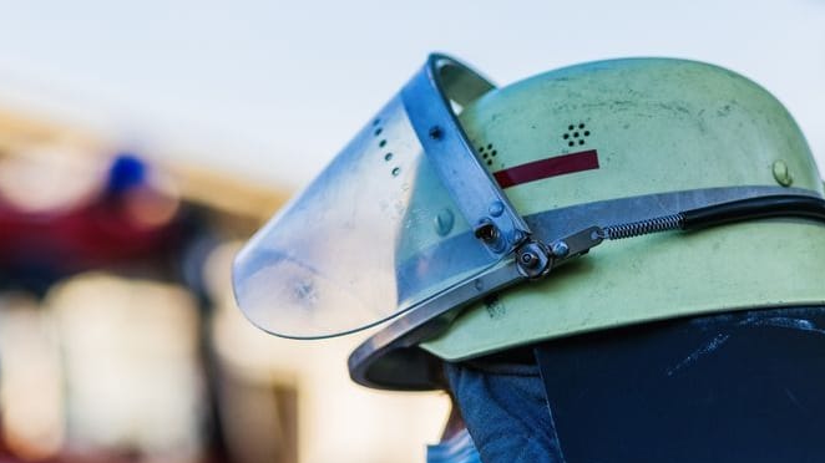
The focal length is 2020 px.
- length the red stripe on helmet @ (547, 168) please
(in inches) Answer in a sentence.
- The longest visible dimension of the red stripe on helmet @ (547, 168) is 2.3 inches.
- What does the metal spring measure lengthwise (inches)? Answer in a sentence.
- The span of the metal spring along its longest direction is 1.7 inches.
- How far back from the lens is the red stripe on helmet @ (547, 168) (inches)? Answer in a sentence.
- The red stripe on helmet @ (547, 168) sits 44.8 inches from the camera.
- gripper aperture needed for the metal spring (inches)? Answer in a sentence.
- The metal spring measures 0.3 inches across.
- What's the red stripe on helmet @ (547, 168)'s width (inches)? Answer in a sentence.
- The real-world width of the red stripe on helmet @ (547, 168) is close to 0.4 inches.
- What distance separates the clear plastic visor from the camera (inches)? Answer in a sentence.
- The clear plastic visor has a depth from the camera of 47.7 inches.
